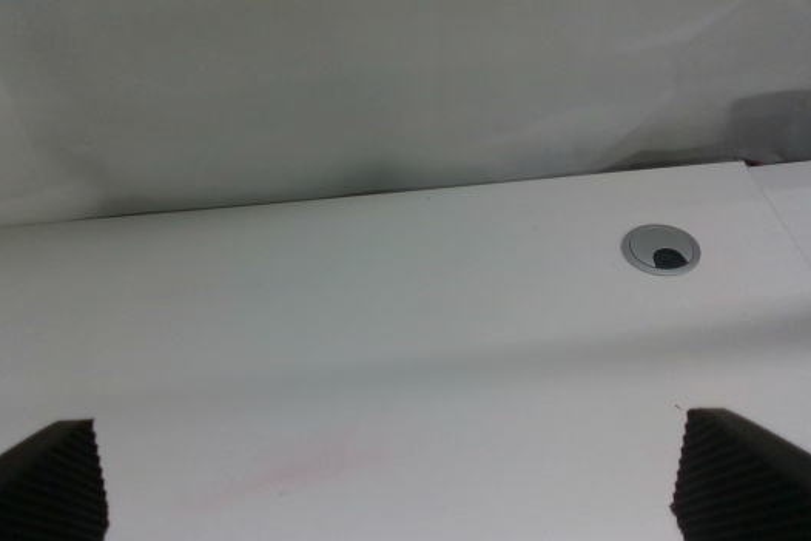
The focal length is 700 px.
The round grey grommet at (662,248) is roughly 0.054 m across.
